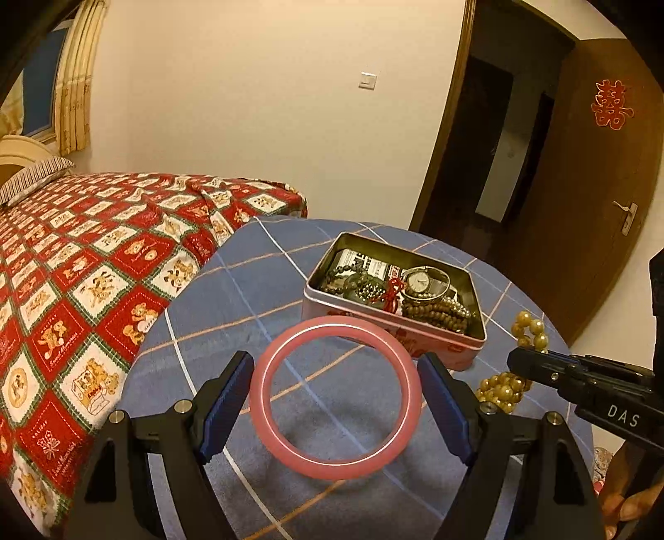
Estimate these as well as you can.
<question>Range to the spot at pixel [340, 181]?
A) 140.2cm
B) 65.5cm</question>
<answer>A</answer>
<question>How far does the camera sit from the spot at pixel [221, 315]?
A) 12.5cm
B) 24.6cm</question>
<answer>B</answer>
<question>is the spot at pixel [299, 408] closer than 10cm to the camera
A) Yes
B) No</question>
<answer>B</answer>
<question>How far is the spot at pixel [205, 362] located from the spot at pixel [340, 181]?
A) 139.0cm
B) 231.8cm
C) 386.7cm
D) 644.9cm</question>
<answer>A</answer>
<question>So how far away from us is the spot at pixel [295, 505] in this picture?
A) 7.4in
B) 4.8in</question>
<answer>B</answer>
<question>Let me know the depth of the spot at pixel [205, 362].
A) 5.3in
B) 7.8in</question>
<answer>B</answer>
